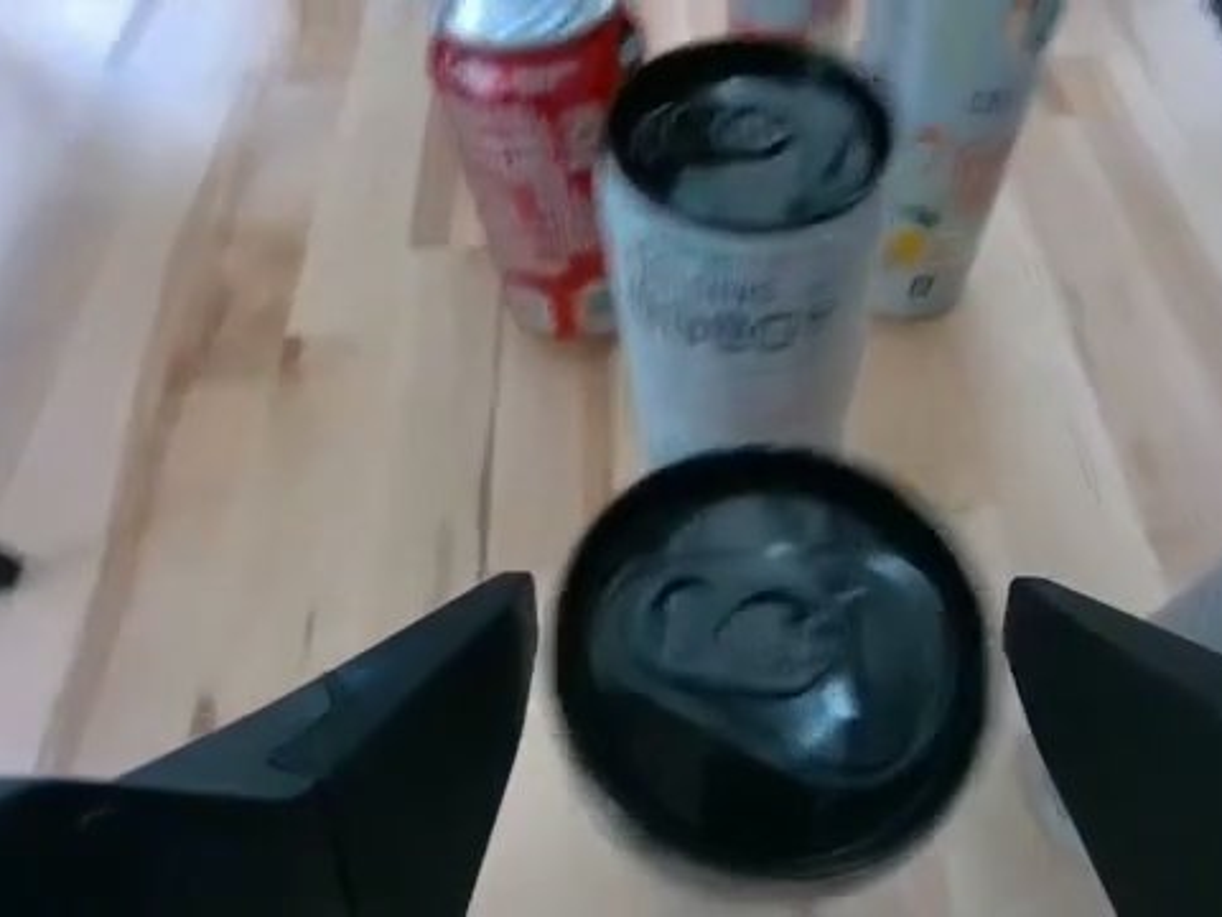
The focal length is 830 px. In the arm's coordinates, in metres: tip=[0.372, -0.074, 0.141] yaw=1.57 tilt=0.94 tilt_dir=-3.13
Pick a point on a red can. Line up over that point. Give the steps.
Red can: at (533, 154)
Where the gripper would land: (773, 609)
Offset right in the image ≈ -0.059 m
Offset up in the image ≈ 0.166 m
Image right, in the arm's axes = (cos(yaw), sin(yaw)) = (cos(1.57), sin(1.57)) = (0.001, 1.000)
Image up, in the arm's axes = (-sin(yaw), cos(yaw)) = (-1.000, 0.001)
Move = offset right × image right + offset up × image up = -0.059 × (0.001, 1.000) + 0.166 × (-1.000, 0.001) = (-0.166, -0.059) m
Target = tip + move = (0.372, -0.074) + (-0.166, -0.059) = (0.206, -0.133) m
Distance to move = √((-0.166)² + (-0.059)²) = 0.176 m
Lined up before moving (within 0.02 m)? 0.176 ≥ 0.02, so no
